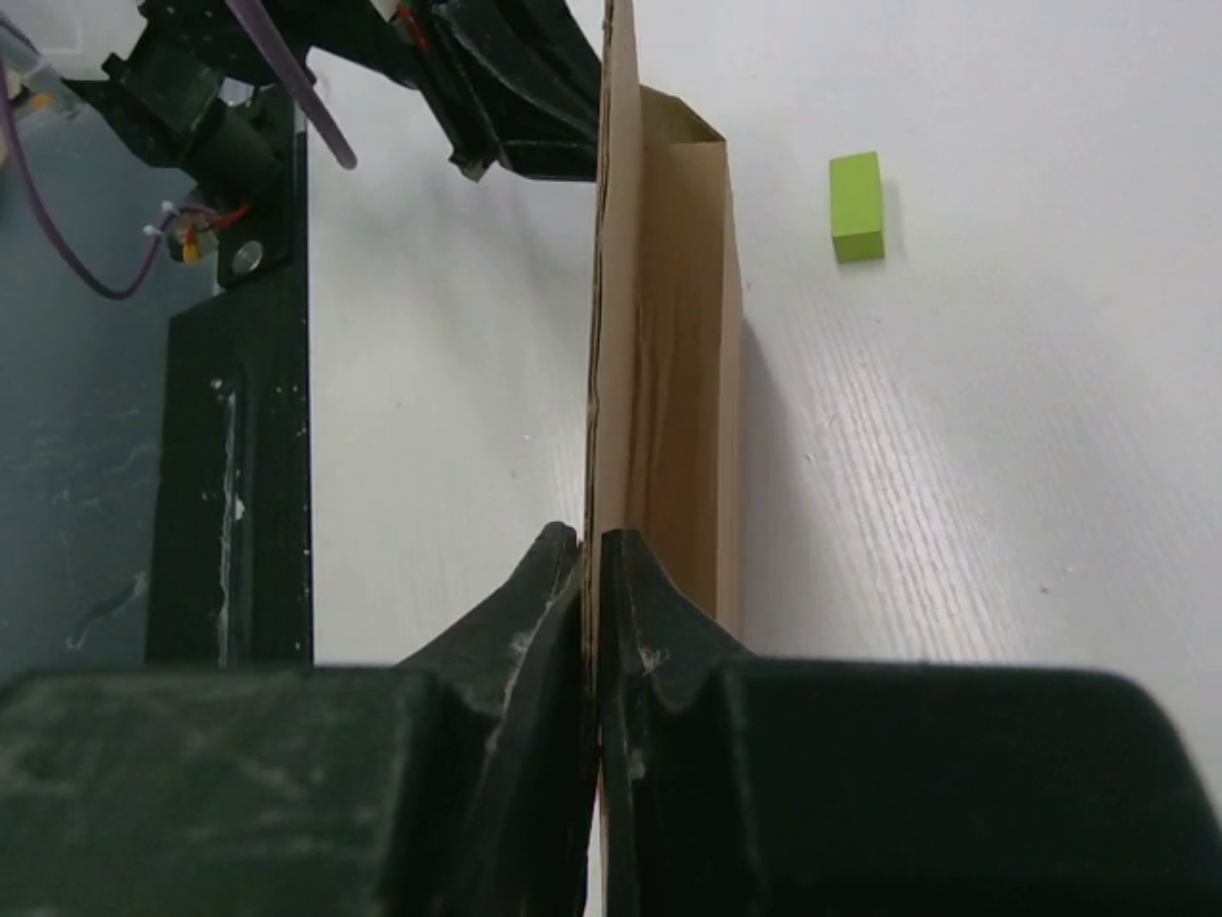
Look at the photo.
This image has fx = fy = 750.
Pick the paper box @ column 663, row 449 as your reference: is the small green block @ column 854, row 172 to the left or to the right in the frame?
Answer: Right.
Is the small green block @ column 854, row 172 more than 0.05 m wide?
Answer: No.
The small green block @ column 854, row 172 stays put; to reach it, must the paper box @ column 663, row 449 move farther from the camera or closer to it?
Answer: Farther.
Should the small green block @ column 854, row 172 go down or up in the frame in order to reach the paper box @ column 663, row 449?
Answer: Down.
